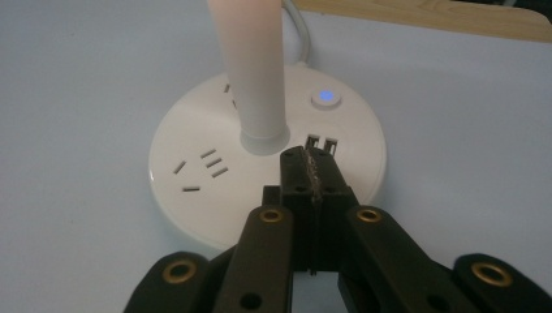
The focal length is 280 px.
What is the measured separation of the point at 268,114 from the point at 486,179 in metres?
0.128

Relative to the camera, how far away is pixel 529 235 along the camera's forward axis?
136mm

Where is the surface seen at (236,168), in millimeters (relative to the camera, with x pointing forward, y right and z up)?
(128, -18, -6)

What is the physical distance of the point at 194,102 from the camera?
156 mm

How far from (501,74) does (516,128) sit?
5.1 cm

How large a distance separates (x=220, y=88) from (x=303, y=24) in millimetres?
122

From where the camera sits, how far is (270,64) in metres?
0.097

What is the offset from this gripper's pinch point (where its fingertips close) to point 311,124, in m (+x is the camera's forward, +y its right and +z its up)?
(0.029, 0.009, 0.022)

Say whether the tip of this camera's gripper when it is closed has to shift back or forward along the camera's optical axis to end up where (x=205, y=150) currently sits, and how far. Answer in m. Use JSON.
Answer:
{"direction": "forward", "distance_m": 0.023}

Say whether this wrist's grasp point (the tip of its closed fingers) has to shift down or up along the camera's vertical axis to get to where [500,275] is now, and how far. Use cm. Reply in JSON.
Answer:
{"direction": "down", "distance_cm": 1.7}

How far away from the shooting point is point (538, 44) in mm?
219

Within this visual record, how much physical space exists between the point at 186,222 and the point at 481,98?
20.0 cm

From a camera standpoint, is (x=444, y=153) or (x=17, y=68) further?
(x=17, y=68)

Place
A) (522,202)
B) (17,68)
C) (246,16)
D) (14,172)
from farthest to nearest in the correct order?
(17,68)
(14,172)
(522,202)
(246,16)

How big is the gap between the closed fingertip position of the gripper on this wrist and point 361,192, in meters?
0.029

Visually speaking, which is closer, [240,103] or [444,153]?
[240,103]

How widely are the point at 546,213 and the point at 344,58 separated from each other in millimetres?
155

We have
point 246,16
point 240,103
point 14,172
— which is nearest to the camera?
point 246,16

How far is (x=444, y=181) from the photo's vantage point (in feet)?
0.507

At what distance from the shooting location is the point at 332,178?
8.6cm

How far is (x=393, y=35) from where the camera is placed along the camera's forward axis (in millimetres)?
234

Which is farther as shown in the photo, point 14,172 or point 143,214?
point 14,172

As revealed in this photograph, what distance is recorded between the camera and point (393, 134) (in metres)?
0.175

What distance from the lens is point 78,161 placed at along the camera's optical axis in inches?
6.82

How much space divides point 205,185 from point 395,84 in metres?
0.152

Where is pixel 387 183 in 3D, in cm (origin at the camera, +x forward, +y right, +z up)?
(15.6, 6.2, -1.5)

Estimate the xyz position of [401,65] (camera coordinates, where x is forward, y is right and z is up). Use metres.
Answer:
(0.211, 0.094, 0.068)
